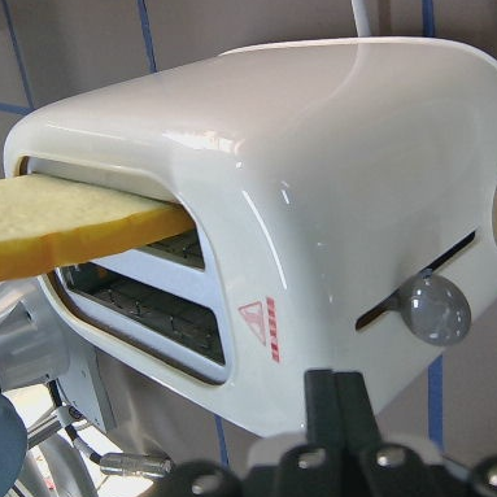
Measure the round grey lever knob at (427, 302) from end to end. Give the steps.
Physical size ≈ 2.3 cm
Endpoints: (406, 281), (462, 337)
Size in the image = sqrt((462 - 406)^2 + (337 - 281)^2) = 79 px
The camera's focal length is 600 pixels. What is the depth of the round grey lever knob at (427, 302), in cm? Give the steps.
Distance from the camera = focal length * physical size / size in the image = 600 * 2.3 / 79 = 17.5 cm
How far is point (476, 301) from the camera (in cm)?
24.4
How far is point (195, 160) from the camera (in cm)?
19.3
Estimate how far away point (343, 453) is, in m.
0.12
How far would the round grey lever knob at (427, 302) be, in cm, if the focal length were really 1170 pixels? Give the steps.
Distance from the camera = focal length * physical size / size in the image = 1170 * 2.3 / 79 = 34.1 cm
